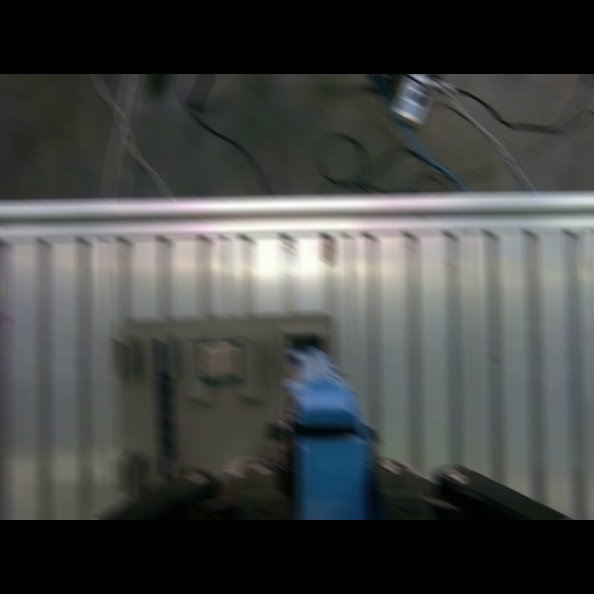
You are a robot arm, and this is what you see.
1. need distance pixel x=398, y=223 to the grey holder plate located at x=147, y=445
320 millimetres
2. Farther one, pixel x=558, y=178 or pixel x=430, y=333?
Pixel x=558, y=178
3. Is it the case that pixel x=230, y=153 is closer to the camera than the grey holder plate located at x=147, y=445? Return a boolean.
False
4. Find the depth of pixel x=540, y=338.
358 millimetres
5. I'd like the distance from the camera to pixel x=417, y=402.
359 millimetres
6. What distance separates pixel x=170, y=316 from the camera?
357 millimetres
